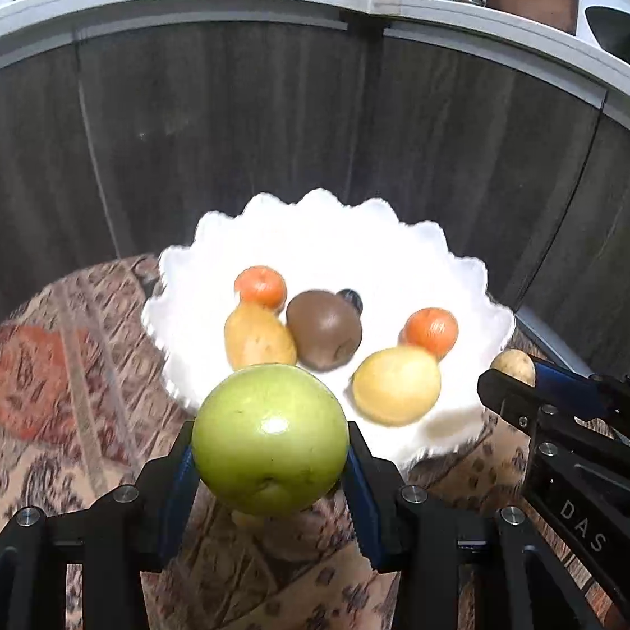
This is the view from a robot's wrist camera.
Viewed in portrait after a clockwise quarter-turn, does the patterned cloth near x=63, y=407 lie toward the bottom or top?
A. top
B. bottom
A

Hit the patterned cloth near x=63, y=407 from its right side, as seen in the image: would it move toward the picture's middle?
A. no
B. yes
A

